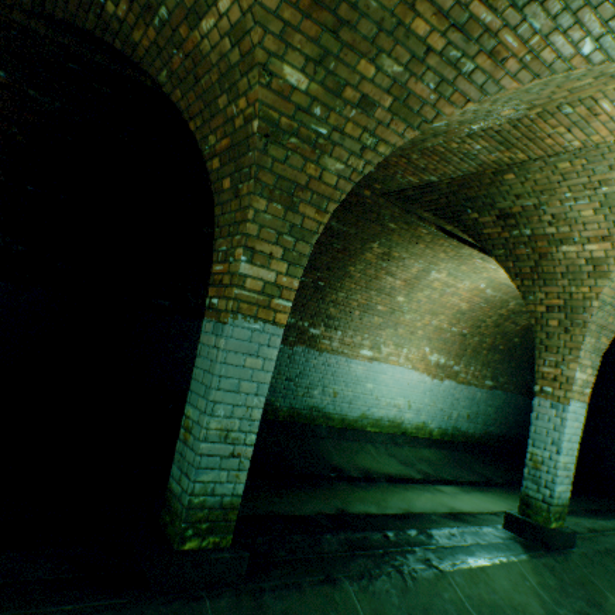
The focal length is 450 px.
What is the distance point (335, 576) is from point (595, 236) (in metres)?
4.76

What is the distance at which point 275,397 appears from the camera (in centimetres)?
935

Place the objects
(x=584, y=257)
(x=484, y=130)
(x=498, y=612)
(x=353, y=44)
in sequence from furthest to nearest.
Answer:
(x=584, y=257), (x=484, y=130), (x=498, y=612), (x=353, y=44)

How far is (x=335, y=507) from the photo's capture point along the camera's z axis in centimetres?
699

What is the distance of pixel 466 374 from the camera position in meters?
12.9

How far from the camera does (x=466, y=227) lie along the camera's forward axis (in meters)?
6.72

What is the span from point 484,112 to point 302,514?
5434 millimetres

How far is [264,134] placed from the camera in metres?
3.01

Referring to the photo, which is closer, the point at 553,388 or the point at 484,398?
the point at 553,388

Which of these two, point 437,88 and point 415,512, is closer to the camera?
point 437,88

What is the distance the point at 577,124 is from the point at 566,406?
3.54m

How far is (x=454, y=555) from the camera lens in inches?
191

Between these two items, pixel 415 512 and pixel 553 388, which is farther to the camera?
pixel 415 512

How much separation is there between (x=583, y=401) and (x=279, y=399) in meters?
5.36

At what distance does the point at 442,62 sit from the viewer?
3.13m

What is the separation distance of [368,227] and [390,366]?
4020 millimetres

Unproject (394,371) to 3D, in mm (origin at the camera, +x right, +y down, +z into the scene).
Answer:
(2118, 1581, 11289)

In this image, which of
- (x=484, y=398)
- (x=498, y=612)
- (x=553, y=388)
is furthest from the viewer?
(x=484, y=398)

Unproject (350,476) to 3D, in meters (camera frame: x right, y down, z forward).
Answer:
(0.80, 3.20, 8.67)

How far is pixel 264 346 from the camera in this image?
3347 millimetres

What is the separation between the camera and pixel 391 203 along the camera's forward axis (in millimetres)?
7259

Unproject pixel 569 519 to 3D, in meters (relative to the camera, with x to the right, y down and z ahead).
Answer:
(5.01, 4.08, 8.98)

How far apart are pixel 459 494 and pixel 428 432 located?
2516mm
